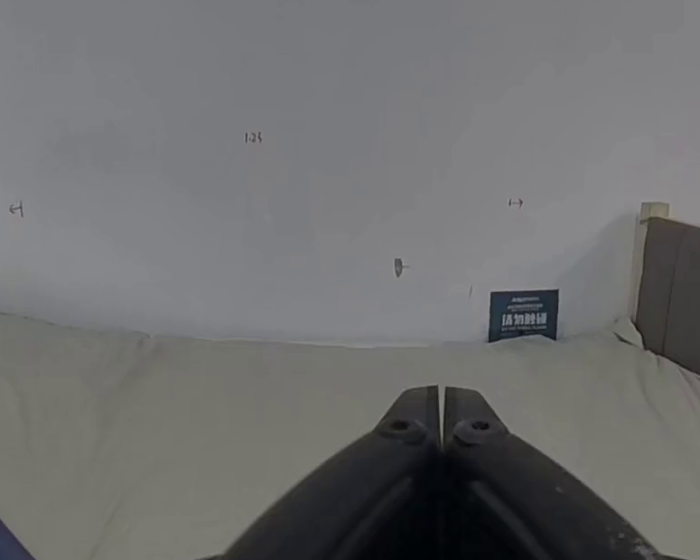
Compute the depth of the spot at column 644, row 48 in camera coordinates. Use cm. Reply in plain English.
From the viewpoint of this photo, the spot at column 644, row 48 is 103.7 cm away.
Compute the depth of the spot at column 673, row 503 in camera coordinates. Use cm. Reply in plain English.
From the viewpoint of this photo, the spot at column 673, row 503 is 53.5 cm away.
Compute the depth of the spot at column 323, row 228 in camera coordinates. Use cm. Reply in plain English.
From the viewpoint of this photo, the spot at column 323, row 228 is 115.5 cm away.
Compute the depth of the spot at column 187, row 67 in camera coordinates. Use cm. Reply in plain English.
From the viewpoint of this photo, the spot at column 187, row 67 is 106.9 cm away.
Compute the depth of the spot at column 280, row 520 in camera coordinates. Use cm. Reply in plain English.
From the viewpoint of this photo, the spot at column 280, row 520 is 7.3 cm away.
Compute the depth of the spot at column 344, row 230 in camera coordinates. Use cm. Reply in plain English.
From the viewpoint of this photo, the spot at column 344, row 230 is 115.5 cm away.
